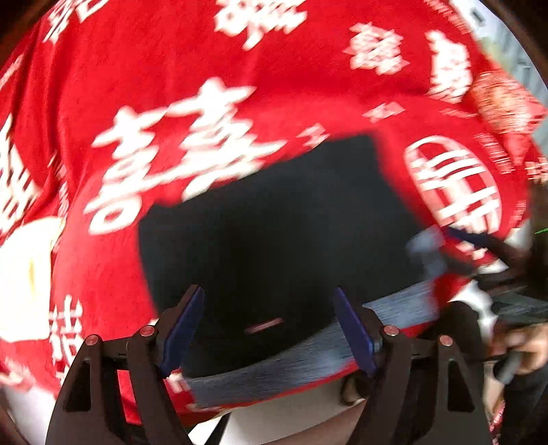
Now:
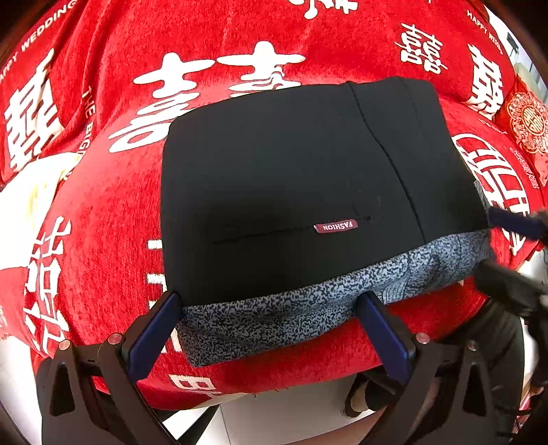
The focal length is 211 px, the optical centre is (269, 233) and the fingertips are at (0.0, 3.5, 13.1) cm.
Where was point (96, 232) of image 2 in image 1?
[105, 313]
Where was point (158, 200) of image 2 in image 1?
[147, 288]
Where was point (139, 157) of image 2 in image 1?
[119, 243]
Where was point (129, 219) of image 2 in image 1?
[130, 304]
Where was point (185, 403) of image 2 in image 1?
[200, 418]
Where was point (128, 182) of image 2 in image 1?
[117, 270]
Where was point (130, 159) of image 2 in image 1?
[112, 244]
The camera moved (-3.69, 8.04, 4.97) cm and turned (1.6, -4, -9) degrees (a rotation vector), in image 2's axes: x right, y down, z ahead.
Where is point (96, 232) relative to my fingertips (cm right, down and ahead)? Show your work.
In image 1: (105, 313)
Lens distortion: too large to triangulate
Depth ≈ 16.6 cm
Right of the camera ≈ -18.1 cm
Down from the camera ≈ -0.2 cm
Offset = (right, down, depth) - fingertips = (-18.1, -0.2, 16.6) - (0.0, 3.5, 13.1) = (-18.1, -3.7, 3.5) cm
Between the fingers? no
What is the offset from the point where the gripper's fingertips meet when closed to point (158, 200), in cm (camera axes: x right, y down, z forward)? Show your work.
In image 1: (147, 288)
Lens distortion: too large to triangulate
Depth ≈ 17.6 cm
Right of the camera ≈ -10.4 cm
Down from the camera ≈ -3.1 cm
Offset = (right, down, depth) - fingertips = (-10.4, -3.1, 17.6) - (0.0, 3.5, 13.1) = (-10.4, -6.6, 4.5) cm
Between the fingers? no
